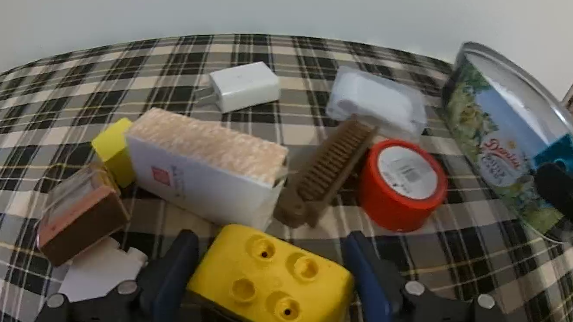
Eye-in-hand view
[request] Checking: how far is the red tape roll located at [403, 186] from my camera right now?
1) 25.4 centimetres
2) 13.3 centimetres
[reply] 2)
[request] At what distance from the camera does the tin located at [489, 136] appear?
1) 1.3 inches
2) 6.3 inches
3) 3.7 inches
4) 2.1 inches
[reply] 2)
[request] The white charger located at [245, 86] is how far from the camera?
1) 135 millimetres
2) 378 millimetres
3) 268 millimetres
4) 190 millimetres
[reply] 4)
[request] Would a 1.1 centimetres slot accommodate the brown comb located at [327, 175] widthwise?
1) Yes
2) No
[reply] 2)
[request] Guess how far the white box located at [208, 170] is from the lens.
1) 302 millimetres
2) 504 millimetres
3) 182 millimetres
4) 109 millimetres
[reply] 4)
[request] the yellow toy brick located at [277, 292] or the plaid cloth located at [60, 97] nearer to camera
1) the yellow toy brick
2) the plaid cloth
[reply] 1)
